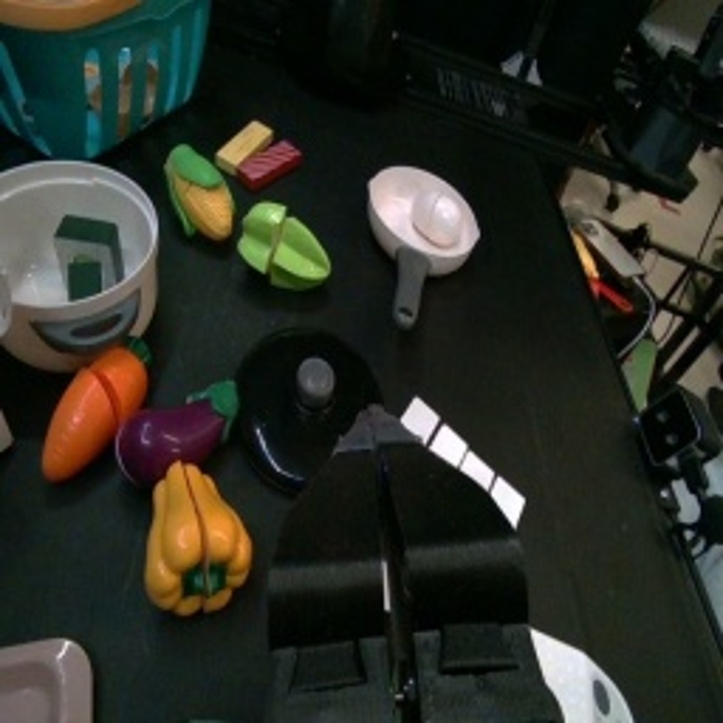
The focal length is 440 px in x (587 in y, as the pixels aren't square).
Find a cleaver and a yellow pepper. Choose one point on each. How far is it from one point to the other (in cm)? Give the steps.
Cleaver: pixel (577, 684), depth ~ 23.1 cm
Yellow pepper: pixel (184, 538), depth ~ 21.1 cm
Offset in the image plane ~ 20.9 cm
Depth offset = 23.1 - 21.1 = 2.0 cm
Straight-line distance = sqrt(offset in the image plane**2 + depth offset**2) = sqrt(20.9**2 + 2.0**2) = 21.0 cm
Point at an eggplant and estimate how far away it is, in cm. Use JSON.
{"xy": [176, 433], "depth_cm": 25.3}
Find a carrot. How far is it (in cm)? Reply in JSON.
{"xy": [94, 410], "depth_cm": 25.1}
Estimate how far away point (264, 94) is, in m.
0.534
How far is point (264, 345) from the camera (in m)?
0.328
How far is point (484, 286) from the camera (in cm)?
44.2
